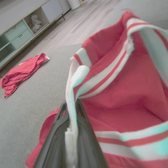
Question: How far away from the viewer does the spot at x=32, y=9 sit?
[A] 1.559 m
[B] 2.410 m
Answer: [B]

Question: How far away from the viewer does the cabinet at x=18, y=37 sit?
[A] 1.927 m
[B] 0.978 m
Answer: [A]

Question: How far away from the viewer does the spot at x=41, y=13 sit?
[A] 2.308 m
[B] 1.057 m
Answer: [A]

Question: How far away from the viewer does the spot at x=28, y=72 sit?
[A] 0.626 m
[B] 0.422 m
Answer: [B]

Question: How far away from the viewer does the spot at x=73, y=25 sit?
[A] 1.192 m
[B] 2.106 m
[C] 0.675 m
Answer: [B]

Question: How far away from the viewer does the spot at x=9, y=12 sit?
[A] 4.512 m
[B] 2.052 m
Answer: [B]

